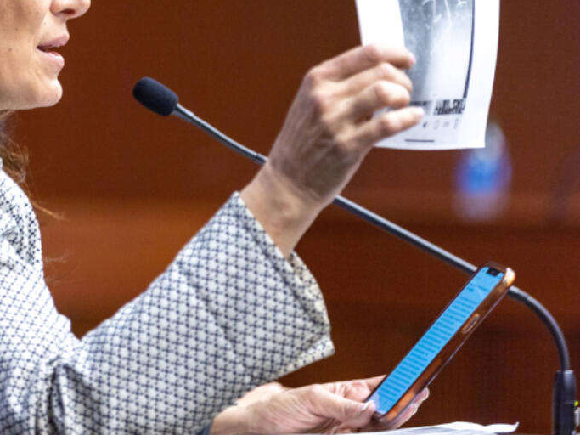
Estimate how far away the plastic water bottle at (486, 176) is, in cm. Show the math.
Endpoints: (489, 121), (489, 220)
Real size ≈ 12.5 cm
Size in the image = 220 - 121 = 99 px
Focal length ≈ 5990 px
Distance from the camera = focal length · real size / size in the image = 5990 · 12.5 / 99 = 756.3 cm
